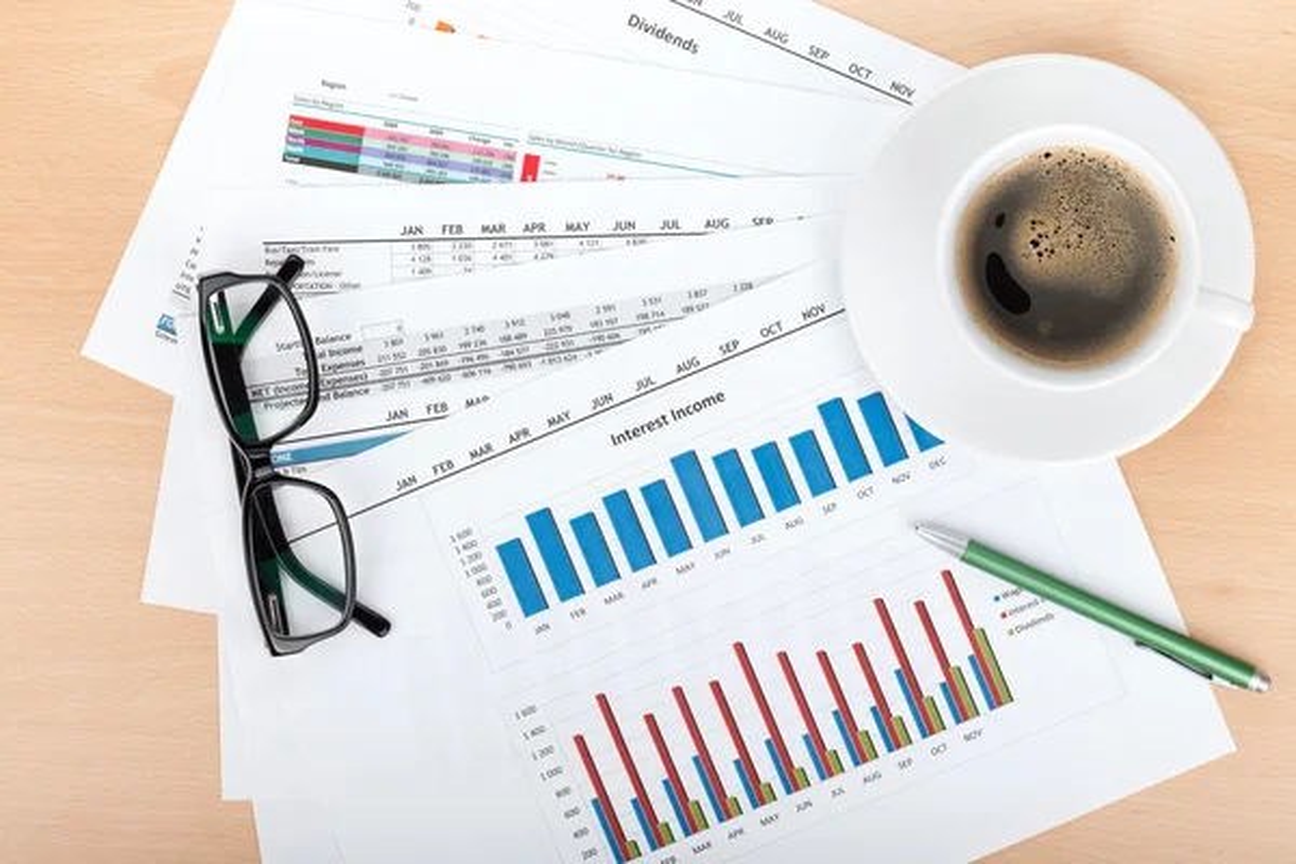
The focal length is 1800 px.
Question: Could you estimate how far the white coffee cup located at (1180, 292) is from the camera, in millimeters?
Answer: 618 millimeters

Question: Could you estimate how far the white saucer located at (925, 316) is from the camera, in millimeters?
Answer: 643 millimeters

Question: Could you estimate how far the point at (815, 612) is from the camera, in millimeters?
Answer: 684 millimeters

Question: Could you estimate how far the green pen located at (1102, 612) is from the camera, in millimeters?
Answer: 666 millimeters

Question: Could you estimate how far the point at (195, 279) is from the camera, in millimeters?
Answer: 687 millimeters

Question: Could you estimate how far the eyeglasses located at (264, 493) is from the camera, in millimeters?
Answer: 683 millimeters

